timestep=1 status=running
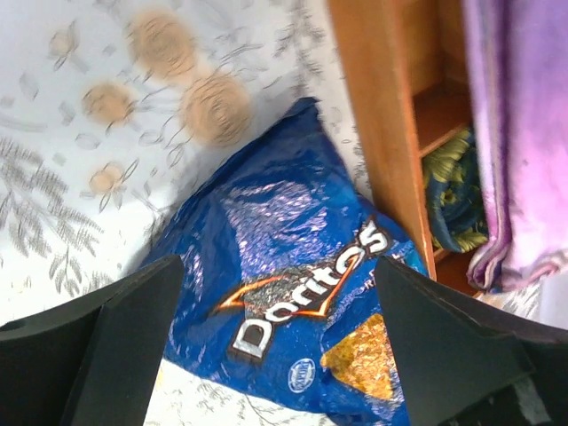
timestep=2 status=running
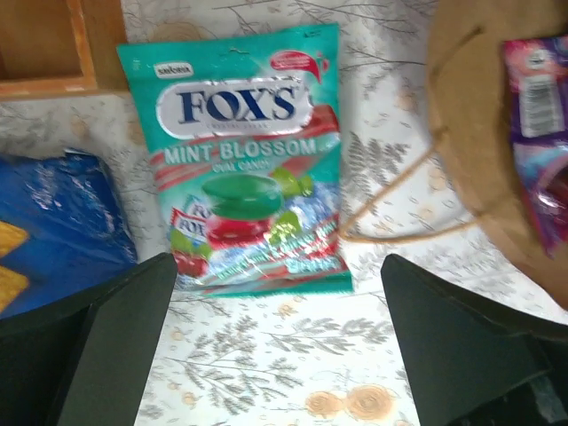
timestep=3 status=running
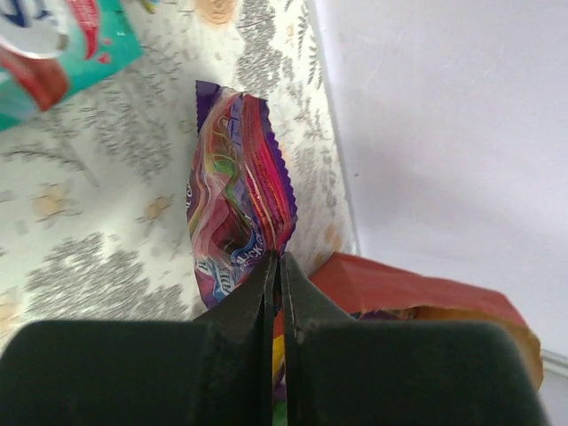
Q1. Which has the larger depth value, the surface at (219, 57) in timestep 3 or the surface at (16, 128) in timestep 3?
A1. the surface at (219, 57) in timestep 3

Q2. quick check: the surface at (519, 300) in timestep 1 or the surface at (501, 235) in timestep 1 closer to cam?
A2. the surface at (501, 235) in timestep 1

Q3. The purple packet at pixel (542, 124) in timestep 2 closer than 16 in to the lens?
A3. yep

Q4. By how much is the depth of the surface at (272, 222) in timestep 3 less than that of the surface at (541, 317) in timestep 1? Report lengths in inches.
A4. 16.1 in

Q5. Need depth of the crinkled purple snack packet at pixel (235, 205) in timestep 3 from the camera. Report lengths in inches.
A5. about 5.9 in

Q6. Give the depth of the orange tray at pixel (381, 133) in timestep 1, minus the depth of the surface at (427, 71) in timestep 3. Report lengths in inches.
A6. -4.8 in

